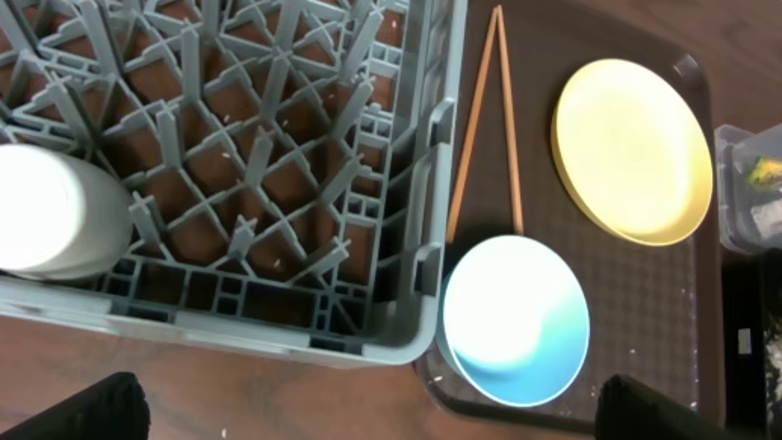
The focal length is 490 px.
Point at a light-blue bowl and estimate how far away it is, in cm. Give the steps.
Position in the image: (515, 313)
Edge pixels: (466, 378), (565, 265)
Size in pixels = √((565 - 466)² + (378 - 265)²) = 150 px
Real size ≈ 11.3 cm
Distance from the camera = focal length × real size / size in pixels = 490 × 11.3 / 150 = 36.9 cm
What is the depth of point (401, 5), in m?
0.419
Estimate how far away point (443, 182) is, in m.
0.293
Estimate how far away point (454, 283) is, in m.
0.377
